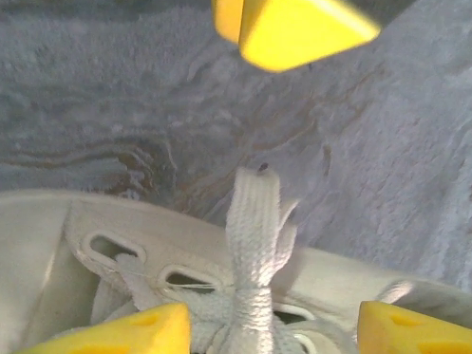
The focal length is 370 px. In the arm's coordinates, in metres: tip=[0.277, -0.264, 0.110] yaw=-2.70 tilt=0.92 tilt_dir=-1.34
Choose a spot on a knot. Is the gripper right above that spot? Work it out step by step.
Knot: pixel (252, 302)
Where the gripper would land: (260, 328)
Error right in the image ≈ -0.004 m
Error up in the image ≈ 0.006 m
Image right, in the arm's axes = (cos(yaw), sin(yaw)) = (cos(-2.70), sin(-2.70)) = (-0.904, -0.427)
Image up, in the arm's axes = (-sin(yaw), cos(yaw)) = (0.427, -0.904)
Move = error right · image right + error up · image up = -0.004 · (-0.904, -0.427) + 0.006 · (0.427, -0.904) = (0.006, -0.004) m
Target = tip + move = (0.277, -0.264) + (0.006, -0.004) = (0.283, -0.268) m
Length of the move = √(0.006² + (-0.004)²) = 0.007 m
Lined up (within 0.02 m)? 0.007 < 0.02, so yes
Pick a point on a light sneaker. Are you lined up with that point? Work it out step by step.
Light sneaker: pixel (275, 344)
Where the gripper would land: (260, 328)
Error right in the image ≈ 0.007 m
Error up in the image ≈ -0.004 m
Image right, in the arm's axes = (cos(yaw), sin(yaw)) = (cos(-2.70), sin(-2.70)) = (-0.904, -0.427)
Image up, in the arm's axes = (-sin(yaw), cos(yaw)) = (0.427, -0.904)
Move = error right · image right + error up · image up = 0.007 · (-0.904, -0.427) + (-0.004) · (0.427, -0.904) = (-0.008, 0.001) m
Target = tip + move = (0.277, -0.264) + (-0.008, 0.001) = (0.269, -0.263) m
Length of the move = √((-0.008)² + 0.001²) = 0.008 m
Lined up (within 0.02 m)? 0.008 < 0.02, so yes
